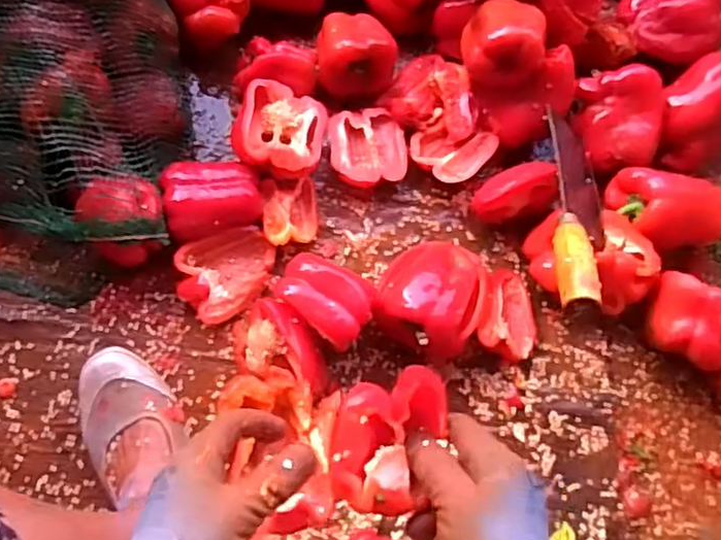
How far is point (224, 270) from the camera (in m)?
0.657
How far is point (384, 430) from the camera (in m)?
0.394
